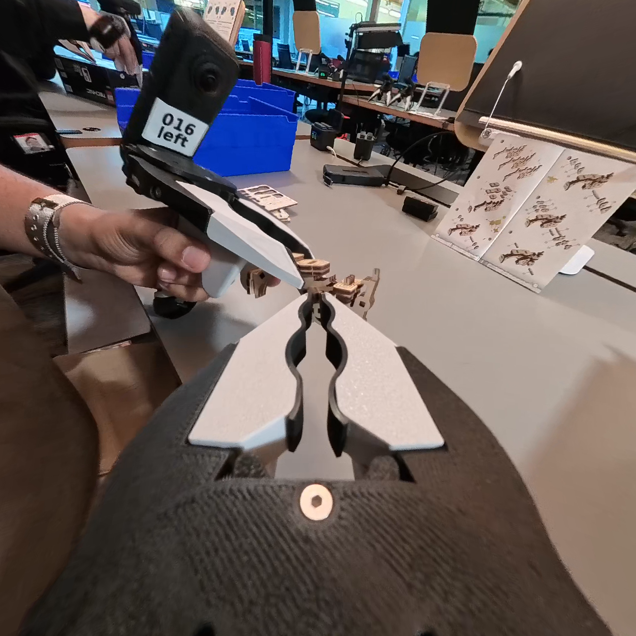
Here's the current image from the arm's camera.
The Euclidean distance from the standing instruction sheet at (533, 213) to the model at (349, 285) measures 37 centimeters.
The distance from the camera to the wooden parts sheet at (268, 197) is 45 centimeters.
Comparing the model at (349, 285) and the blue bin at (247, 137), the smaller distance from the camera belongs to the model.
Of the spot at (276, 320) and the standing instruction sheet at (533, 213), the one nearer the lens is the spot at (276, 320).
